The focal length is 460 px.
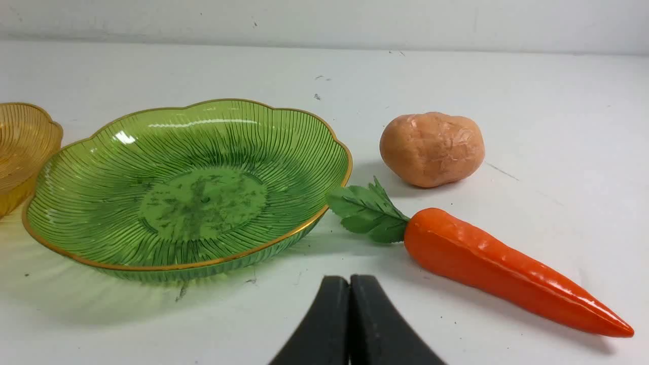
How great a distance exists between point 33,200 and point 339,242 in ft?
0.77

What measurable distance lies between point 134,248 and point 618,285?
1.178ft

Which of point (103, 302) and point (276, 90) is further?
point (276, 90)

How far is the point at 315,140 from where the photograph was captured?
44.7cm

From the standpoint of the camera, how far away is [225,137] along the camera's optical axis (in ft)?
1.56

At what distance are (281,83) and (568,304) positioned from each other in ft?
1.60

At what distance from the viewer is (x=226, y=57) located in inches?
29.76

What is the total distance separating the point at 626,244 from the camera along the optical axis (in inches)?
14.49

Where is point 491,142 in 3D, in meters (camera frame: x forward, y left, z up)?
(0.511, -0.174, 0.054)

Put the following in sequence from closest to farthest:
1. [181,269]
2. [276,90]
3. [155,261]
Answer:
[181,269], [155,261], [276,90]

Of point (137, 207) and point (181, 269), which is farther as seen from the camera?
point (137, 207)

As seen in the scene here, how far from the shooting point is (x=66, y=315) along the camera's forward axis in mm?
306

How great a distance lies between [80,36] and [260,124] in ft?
1.70

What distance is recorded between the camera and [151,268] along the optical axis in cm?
27.9

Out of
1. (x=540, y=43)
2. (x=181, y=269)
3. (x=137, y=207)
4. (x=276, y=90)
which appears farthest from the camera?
(x=540, y=43)

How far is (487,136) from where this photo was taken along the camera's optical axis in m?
0.52

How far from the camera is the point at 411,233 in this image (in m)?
0.32

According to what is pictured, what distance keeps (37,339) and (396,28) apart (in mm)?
660

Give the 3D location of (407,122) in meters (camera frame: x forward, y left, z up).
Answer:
(0.404, -0.064, 0.060)

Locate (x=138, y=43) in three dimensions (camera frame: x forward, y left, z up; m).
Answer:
(0.804, 0.340, 0.256)

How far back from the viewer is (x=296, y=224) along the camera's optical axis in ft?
1.22

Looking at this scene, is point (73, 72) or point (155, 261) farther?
point (73, 72)

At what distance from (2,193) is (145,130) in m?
0.13
